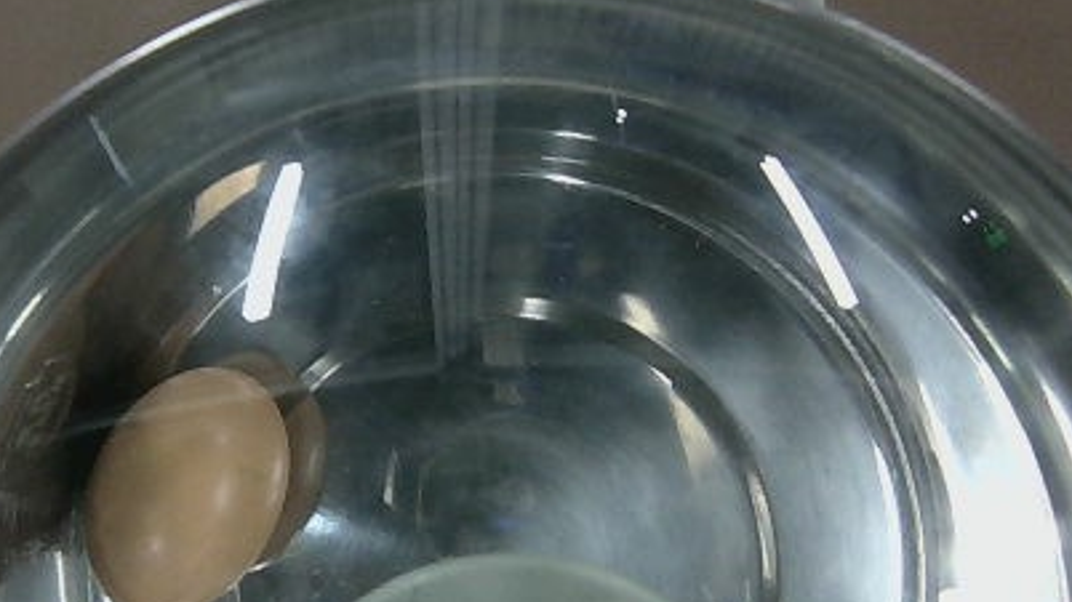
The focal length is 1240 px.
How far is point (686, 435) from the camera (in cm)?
29.0
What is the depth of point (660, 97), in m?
0.214
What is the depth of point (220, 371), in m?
0.277
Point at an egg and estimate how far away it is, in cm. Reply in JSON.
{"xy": [190, 475], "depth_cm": 26.9}
